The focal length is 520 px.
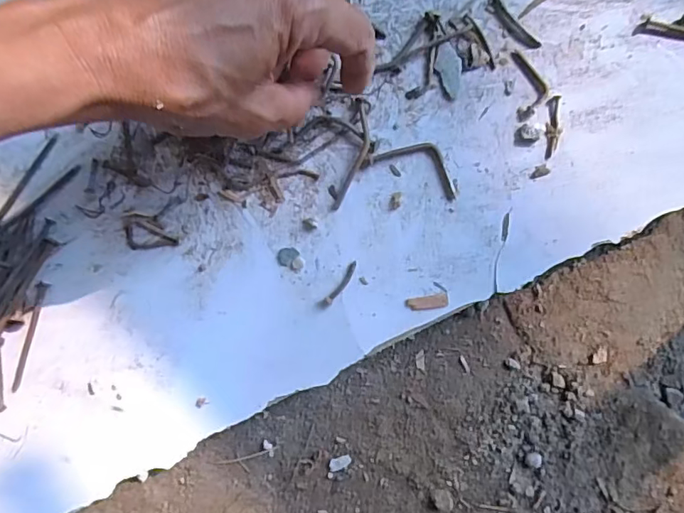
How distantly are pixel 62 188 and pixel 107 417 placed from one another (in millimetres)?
150

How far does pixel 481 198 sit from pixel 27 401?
12.54 inches

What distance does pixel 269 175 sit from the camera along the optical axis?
12.84 inches

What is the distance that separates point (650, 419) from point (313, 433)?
0.723 ft

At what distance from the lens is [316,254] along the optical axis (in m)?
0.326

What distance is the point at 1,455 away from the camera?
0.341 m

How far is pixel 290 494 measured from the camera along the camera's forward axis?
1.151ft

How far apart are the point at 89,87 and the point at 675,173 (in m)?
0.301

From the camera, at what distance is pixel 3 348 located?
1.105ft

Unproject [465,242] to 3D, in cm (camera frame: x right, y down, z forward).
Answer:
(7.5, -0.8, 31.8)

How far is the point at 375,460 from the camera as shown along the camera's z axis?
351 mm

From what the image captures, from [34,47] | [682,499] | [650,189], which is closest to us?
[34,47]

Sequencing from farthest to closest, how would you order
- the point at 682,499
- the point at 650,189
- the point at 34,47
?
the point at 682,499, the point at 650,189, the point at 34,47

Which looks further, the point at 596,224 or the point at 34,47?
the point at 596,224

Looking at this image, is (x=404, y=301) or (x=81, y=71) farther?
(x=404, y=301)

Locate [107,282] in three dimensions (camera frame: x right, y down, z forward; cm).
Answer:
(-15.1, 1.7, 33.4)

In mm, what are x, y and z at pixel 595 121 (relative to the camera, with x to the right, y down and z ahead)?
(149, -79, 305)

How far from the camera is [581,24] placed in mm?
307

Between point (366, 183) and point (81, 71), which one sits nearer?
point (81, 71)

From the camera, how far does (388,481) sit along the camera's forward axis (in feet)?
1.153

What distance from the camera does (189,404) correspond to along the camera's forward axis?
0.334 meters

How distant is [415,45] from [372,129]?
0.057 metres

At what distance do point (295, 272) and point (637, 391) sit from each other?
236mm
